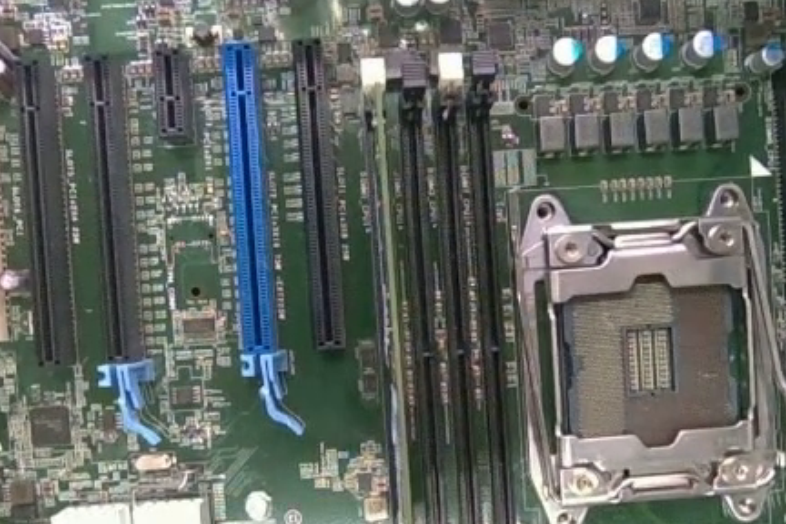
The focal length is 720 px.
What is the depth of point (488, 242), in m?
0.216
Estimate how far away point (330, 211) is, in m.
0.215
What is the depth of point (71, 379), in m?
0.217
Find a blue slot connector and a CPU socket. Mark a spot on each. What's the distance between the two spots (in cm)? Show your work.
Blue slot connector: at (262, 355), depth: about 20.5 cm
CPU socket: at (657, 395), depth: about 21.6 cm
Offset in the image plane: about 11.8 cm
Depth offset = 21.6 - 20.5 = 1.1 cm
Straight-line distance = sqrt(offset in the image plane^2 + depth offset^2) = sqrt(11.8^2 + 1.1^2) = 11.9 cm
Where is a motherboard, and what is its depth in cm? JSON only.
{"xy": [382, 235], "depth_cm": 21.6}
